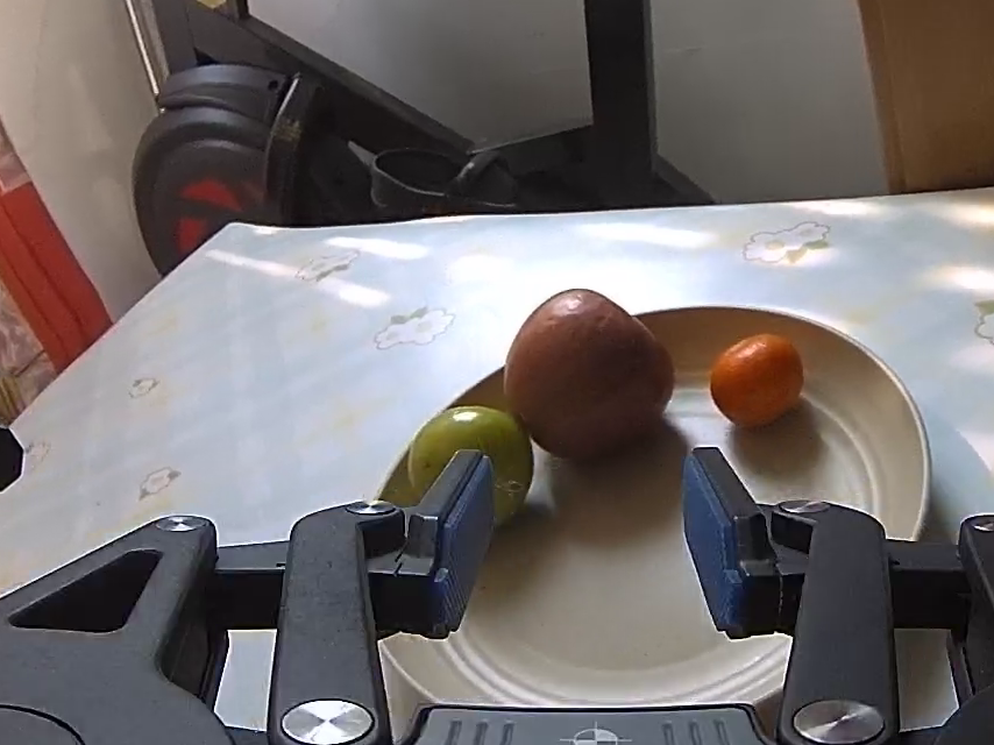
Query: Horizontal centring check: should the small orange at (757, 380) move left or right, with the camera held still?
Result: left
Query: With the large brown fruit at (588, 389) as the goal, is the required motion of the small orange at (757, 380) to the left or to the right in the image?
Result: left
Query: Which way must the large brown fruit at (588, 389) move to reach the cream plate at (813, 441), left or right?
Result: right
Query: With an aperture of 6 centimetres, is the gripper wide enough for the small orange at (757, 380)?
Result: Yes.
